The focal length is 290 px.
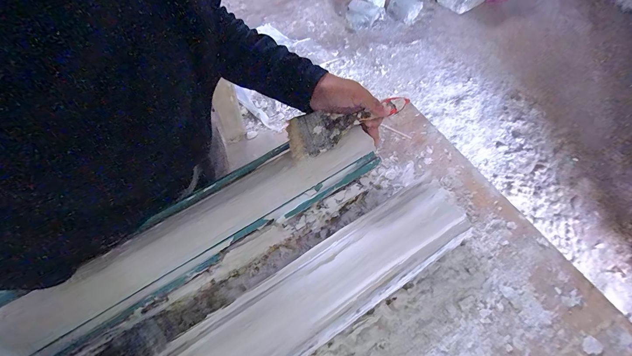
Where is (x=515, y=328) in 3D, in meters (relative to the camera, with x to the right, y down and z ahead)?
(0.263, 0.198, 0.377)

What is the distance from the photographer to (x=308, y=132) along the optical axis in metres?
0.395

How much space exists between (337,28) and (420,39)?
553 millimetres

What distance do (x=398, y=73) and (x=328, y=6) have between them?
0.766 meters

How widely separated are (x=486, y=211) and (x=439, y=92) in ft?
4.628

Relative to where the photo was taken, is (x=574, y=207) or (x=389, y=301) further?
(x=574, y=207)

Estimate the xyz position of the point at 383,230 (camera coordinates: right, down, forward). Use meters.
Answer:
(0.091, 0.070, 0.383)

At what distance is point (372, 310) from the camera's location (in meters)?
0.370

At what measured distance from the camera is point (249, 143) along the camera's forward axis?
146.7 centimetres

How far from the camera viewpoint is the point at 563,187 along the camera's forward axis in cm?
134.9

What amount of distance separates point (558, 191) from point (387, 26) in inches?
57.10

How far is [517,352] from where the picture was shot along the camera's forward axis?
366mm

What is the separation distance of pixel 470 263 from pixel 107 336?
1.548ft

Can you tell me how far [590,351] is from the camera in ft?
1.205

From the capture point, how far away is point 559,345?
0.370 m

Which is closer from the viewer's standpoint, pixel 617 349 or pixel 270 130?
pixel 617 349

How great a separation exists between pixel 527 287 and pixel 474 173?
18.3 cm

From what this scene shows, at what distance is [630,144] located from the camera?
1.448 meters

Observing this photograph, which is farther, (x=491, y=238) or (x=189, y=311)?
(x=491, y=238)

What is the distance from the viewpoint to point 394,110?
0.385 meters

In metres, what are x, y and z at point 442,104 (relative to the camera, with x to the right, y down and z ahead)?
(0.731, -0.423, 1.652)
